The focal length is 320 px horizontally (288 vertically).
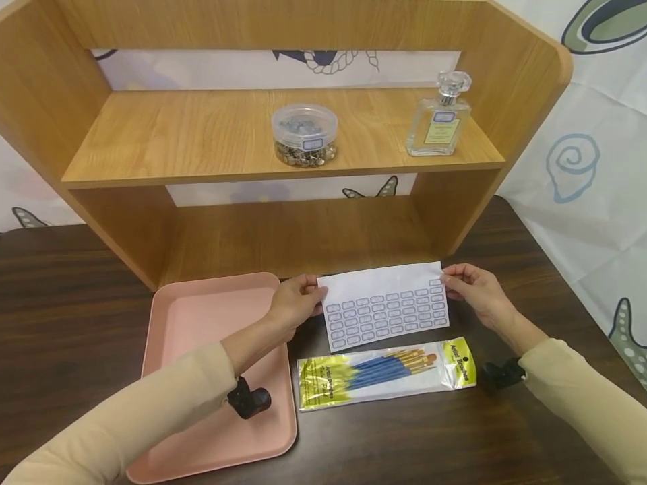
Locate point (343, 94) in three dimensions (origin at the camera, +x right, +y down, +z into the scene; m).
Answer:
(0.028, -0.235, 0.462)

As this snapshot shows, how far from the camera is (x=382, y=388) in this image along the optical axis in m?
0.442

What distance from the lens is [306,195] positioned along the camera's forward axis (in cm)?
65.8

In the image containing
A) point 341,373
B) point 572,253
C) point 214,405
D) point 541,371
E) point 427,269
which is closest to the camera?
point 214,405

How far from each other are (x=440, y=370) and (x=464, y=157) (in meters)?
0.328

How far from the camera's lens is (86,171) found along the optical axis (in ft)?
1.103

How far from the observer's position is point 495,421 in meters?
0.422

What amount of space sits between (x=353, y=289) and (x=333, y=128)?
260 mm

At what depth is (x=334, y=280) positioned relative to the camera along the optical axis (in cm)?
47.9

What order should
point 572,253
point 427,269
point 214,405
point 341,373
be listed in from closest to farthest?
1. point 214,405
2. point 341,373
3. point 427,269
4. point 572,253

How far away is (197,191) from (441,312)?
19.51 inches

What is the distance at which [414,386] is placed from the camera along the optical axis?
0.445m

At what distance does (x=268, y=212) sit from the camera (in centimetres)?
64.0

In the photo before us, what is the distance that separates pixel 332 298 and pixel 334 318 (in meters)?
0.032

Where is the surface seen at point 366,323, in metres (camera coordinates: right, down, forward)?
(0.065, 0.135, 0.487)

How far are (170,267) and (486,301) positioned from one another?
1.634ft

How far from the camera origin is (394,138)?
39.4 cm

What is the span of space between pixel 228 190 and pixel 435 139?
40.7 centimetres

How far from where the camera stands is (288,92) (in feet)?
1.506

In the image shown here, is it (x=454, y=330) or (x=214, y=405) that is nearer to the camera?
(x=214, y=405)

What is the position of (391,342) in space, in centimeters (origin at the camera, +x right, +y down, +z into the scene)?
(10.5, 17.1, 49.6)

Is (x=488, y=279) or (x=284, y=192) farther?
(x=284, y=192)

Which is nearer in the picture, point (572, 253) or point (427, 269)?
point (427, 269)
